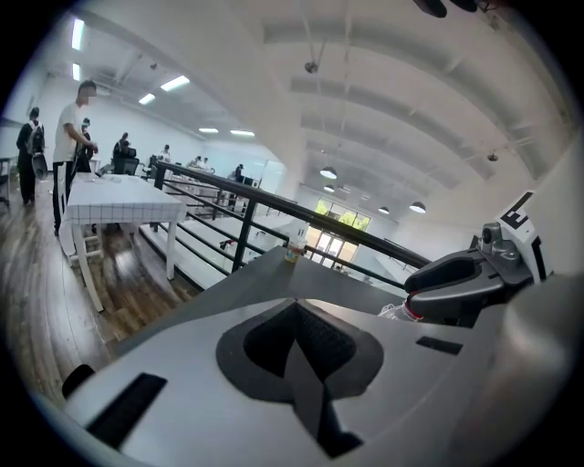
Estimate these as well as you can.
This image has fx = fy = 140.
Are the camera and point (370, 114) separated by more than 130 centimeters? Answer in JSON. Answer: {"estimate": true}
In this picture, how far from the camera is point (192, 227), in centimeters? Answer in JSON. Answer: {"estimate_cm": 210.0}
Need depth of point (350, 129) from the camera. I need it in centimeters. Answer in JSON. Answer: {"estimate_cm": 348.6}
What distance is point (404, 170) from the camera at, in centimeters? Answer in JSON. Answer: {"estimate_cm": 390.0}
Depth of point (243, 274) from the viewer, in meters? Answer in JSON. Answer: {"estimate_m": 0.451}
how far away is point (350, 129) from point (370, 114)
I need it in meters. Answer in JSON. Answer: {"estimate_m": 0.913}
